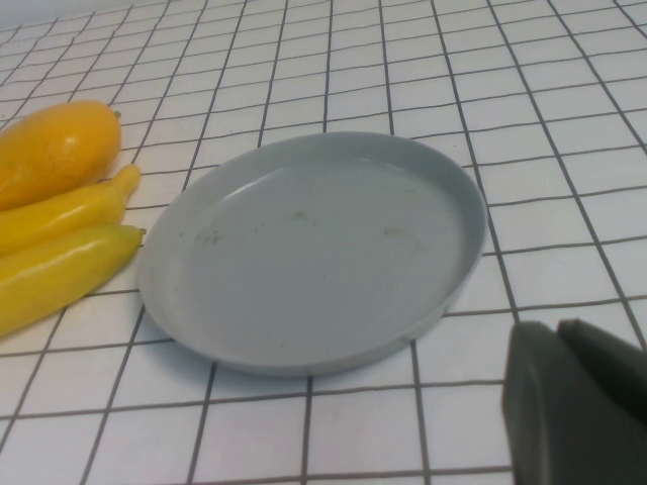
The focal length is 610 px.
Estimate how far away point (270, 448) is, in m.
0.270
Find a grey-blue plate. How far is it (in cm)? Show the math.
Pixel: (314, 253)
Opposite edges: (138, 277), (484, 233)
Span in the image = √((484 − 138)² + (277 − 233)²) = 349 px
True span ≈ 19.0 cm
Depth = focal length × true span / span in the image = 610 × 19.0 / 349 = 33.2 cm
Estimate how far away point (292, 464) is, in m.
0.263
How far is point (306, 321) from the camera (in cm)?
31.7
